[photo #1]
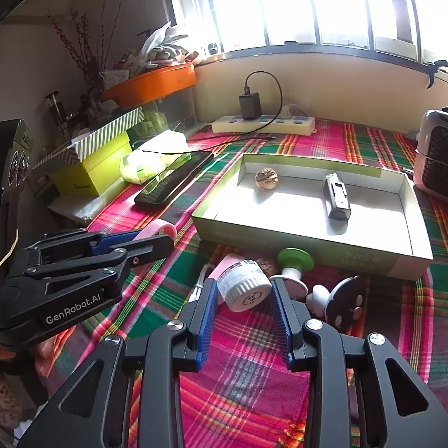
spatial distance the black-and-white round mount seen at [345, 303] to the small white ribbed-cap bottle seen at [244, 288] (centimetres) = 8.5
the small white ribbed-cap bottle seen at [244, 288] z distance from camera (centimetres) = 10.6
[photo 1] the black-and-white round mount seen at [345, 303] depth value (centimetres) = 13.8
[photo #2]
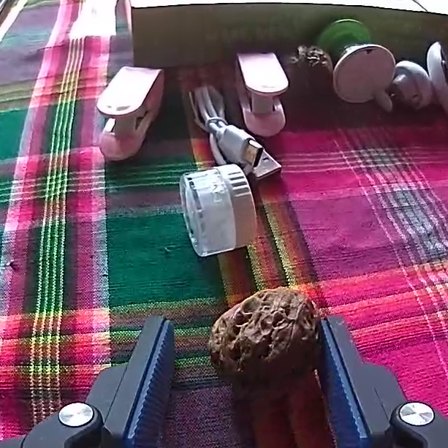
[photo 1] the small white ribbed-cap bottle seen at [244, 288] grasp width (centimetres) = 2.6
